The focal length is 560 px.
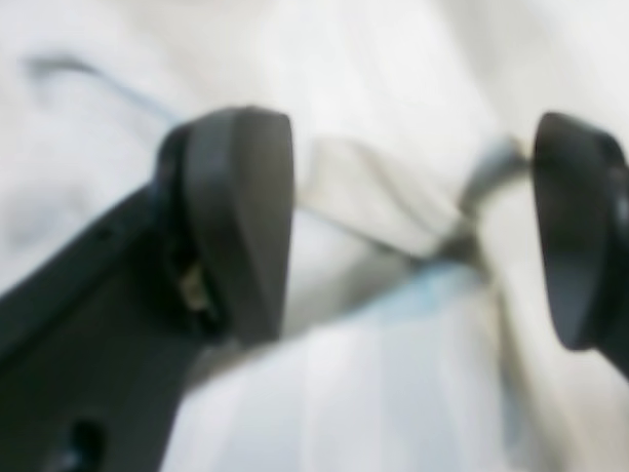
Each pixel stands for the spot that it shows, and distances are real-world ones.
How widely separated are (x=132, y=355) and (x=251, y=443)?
0.076 meters

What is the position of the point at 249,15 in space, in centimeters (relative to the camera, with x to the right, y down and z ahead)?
(-2.0, -7.2, 18.5)

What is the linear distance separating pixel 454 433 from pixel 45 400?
0.311 ft

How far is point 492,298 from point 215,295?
0.075 meters

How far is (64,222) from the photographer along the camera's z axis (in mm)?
170

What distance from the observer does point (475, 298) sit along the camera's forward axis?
0.140m

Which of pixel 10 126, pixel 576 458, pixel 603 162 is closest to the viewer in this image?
pixel 603 162

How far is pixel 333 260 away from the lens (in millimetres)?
154

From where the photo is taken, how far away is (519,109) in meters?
0.147

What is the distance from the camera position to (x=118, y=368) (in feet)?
0.268

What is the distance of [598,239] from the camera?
7.6 centimetres

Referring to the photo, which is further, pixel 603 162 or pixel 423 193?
pixel 423 193

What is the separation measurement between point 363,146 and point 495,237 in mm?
46

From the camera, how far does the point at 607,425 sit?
123 millimetres

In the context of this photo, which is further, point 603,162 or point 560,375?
point 560,375

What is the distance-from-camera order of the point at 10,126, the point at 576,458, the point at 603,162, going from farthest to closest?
the point at 10,126
the point at 576,458
the point at 603,162

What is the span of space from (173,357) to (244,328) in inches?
0.45

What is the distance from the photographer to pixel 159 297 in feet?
0.295

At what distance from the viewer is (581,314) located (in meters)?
0.084

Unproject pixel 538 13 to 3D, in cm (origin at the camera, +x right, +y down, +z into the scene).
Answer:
(6.5, -6.5, 15.2)

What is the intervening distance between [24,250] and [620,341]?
0.501ft

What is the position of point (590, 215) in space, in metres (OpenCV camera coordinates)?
(0.042, -0.003, 0.079)

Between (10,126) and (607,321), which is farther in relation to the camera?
(10,126)
